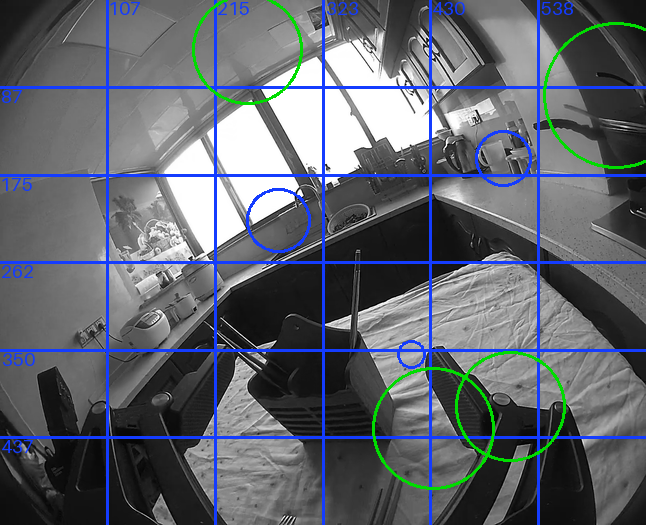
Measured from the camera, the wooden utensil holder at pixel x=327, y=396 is 0.8 ft away.
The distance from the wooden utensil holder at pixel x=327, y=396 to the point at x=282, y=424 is 0.4 ft.
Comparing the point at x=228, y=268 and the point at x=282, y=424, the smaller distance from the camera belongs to the point at x=282, y=424.
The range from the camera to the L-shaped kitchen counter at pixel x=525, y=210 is 1.6 ft.
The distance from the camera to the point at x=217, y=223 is 7.5 ft.
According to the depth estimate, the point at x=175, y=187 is 7.1 ft from the camera.
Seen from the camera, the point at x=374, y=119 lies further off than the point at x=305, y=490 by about 4.9 ft.
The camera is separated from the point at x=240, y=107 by 5.9 ft.
